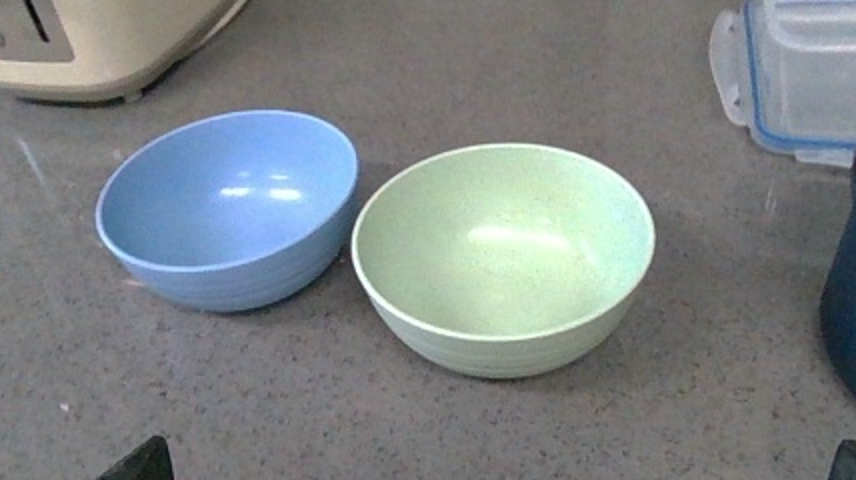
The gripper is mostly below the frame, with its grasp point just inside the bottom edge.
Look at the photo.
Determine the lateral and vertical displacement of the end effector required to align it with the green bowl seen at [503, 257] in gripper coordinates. You'd move 3.3 centimeters right and 12.3 centimeters down.
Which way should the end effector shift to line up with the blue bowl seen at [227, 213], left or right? Left, that's it.
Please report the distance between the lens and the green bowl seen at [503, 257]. Its depth is about 40.6 centimeters.
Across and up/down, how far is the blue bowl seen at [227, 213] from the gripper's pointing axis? Shift 11.7 centimeters left and 12.0 centimeters down.
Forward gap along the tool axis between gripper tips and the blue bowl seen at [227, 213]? 32.8 centimeters in the pointing direction.
